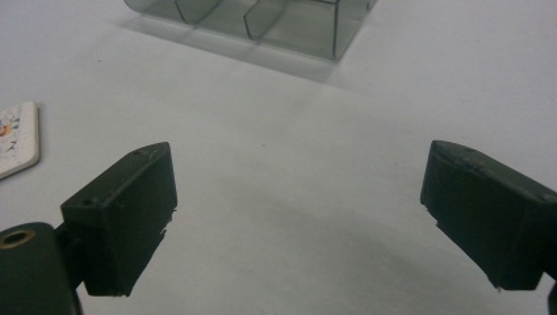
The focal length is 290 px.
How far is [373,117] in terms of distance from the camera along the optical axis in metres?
0.159

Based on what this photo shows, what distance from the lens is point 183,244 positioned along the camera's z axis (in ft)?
0.433

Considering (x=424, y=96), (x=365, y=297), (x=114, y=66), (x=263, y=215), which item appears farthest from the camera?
(x=114, y=66)

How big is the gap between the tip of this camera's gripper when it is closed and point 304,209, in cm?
2.8

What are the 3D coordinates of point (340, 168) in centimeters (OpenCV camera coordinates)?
(3.2, 0.5, 14.4)

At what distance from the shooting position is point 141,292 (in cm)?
12.3

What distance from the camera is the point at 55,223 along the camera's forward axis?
14.3 cm

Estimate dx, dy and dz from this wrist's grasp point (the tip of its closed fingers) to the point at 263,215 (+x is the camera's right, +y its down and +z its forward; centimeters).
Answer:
(-1.6, 1.9, 2.3)

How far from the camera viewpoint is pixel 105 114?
18.3cm

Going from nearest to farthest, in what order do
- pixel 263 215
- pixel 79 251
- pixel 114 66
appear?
pixel 79 251 < pixel 263 215 < pixel 114 66

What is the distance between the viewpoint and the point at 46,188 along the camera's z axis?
6.20 inches

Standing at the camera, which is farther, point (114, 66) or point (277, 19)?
point (114, 66)

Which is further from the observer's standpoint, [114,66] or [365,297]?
[114,66]

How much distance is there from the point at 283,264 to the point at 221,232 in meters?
0.032

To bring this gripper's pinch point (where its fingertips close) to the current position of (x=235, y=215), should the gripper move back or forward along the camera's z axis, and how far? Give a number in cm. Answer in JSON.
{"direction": "forward", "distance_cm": 2.5}

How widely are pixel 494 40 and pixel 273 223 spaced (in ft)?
0.605

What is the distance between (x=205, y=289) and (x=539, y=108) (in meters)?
0.192

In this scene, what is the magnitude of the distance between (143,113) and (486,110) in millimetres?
200

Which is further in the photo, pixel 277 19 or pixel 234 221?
pixel 277 19

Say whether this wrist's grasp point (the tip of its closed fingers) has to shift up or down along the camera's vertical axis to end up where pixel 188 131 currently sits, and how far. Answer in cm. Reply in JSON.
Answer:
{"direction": "up", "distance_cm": 2.4}

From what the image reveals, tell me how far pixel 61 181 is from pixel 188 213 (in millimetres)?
81

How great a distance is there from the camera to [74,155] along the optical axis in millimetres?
168

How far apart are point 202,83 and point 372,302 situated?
15.8 centimetres

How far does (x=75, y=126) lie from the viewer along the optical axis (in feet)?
0.592

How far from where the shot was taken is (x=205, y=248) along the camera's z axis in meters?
0.130

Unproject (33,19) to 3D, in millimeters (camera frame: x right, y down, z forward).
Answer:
(-224, -128, 261)

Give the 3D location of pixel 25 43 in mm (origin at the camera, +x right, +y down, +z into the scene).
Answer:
(-213, -97, 239)
